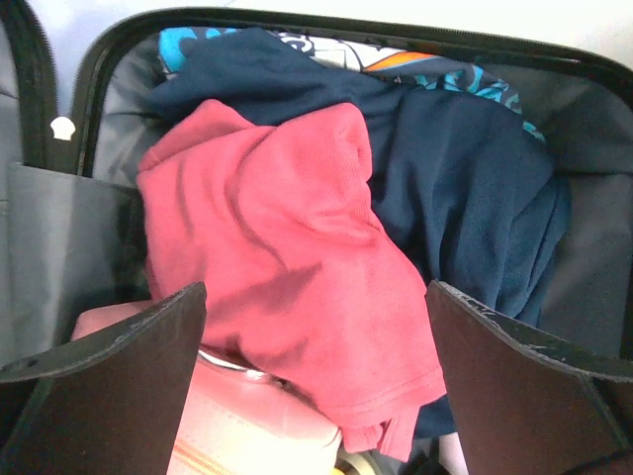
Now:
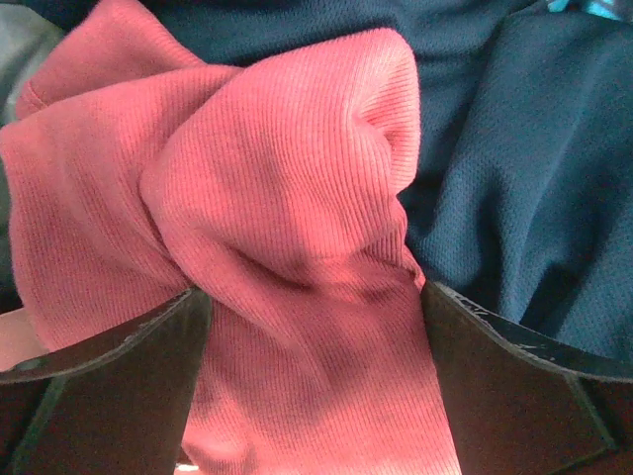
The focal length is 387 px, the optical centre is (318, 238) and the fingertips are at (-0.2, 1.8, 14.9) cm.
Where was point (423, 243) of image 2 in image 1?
[380, 207]
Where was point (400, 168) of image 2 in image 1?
[363, 168]
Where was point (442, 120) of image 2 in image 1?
[381, 144]
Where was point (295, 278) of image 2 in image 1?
[314, 227]
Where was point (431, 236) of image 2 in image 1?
[384, 202]
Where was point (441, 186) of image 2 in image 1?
[386, 176]
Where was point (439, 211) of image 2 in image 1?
[386, 188]
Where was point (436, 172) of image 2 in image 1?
[382, 170]
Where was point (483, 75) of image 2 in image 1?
[397, 121]
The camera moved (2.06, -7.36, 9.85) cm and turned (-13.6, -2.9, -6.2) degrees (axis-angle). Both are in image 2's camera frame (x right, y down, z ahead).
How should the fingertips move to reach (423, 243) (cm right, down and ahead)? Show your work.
In image 1: (380, 207)
Lens distortion: small
With the camera's turn undone = (380, 207) rotated by (13.6, 2.9, 6.2) degrees = (412, 119)
Shift in y = 119 - 243 = -124 px
Pixels from centre = 119 - 238 = -119 px
Depth = (focal length * move down - pixels from centre * move ahead) / shift = (387 * (-7.36) - (-119) * 9.85) / (-124) = (-2848.32 - (-1172.15)) / (-124) = -1676.17 / (-124) = 13.5 cm
Right of the camera = (x - centre x) * depth / focal length = (423 - 318) * 13.5 / 387 = 3.7 cm
Down from the camera = (y - centre y) * depth / focal length = (243 - 238) * 13.5 / 387 = 0.2 cm
From the fingertips = (right, down, depth) - fingertips = (3.7, 0.2, 13.5) - (-0.2, 1.8, 14.9) = (3.9, -1.6, -1.4) cm
Between the fingers? no
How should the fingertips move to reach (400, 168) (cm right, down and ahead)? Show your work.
In image 1: (363, 168)
Lens distortion: small
With the camera's turn undone = (363, 168) rotated by (13.6, 2.9, 6.2) degrees = (400, 73)
Shift in y = 73 - 168 = -95 px
Pixels from centre = 73 - 238 = -165 px
Depth = (focal length * move down - pixels from centre * move ahead) / shift = (387 * (-7.36) - (-165) * 9.85) / (-95) = (-2848.32 - (-1625.25)) / (-95) = -1223.07 / (-95) = 12.9 cm
Right of the camera = (x - centre x) * depth / focal length = (400 - 318) * 12.9 / 387 = 2.7 cm
Down from the camera = (y - centre y) * depth / focal length = (168 - 238) * 12.9 / 387 = -2.3 cm
From the fingertips = (right, down, depth) - fingertips = (2.7, -2.3, 12.9) - (-0.2, 1.8, 14.9) = (2.9, -4.1, -2.0) cm
Between the fingers? no
